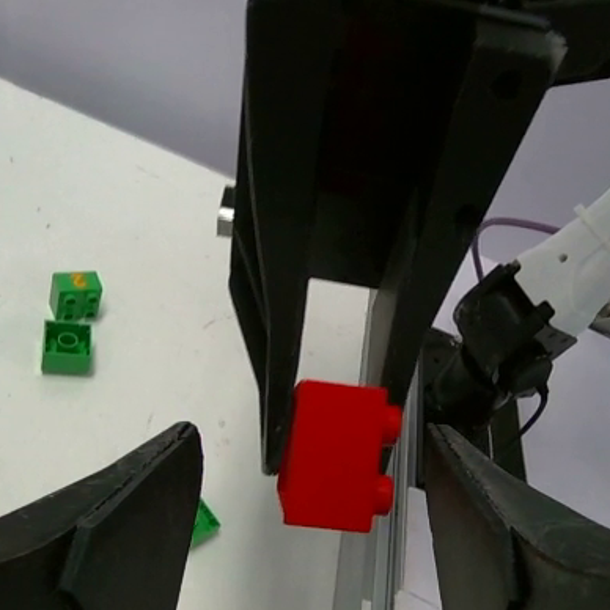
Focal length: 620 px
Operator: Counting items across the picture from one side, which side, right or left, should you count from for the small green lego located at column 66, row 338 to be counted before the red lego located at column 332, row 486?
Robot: left
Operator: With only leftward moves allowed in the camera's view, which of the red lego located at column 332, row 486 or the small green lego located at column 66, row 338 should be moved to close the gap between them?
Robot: the red lego
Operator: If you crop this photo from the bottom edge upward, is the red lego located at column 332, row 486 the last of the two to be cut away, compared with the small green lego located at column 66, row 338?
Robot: no
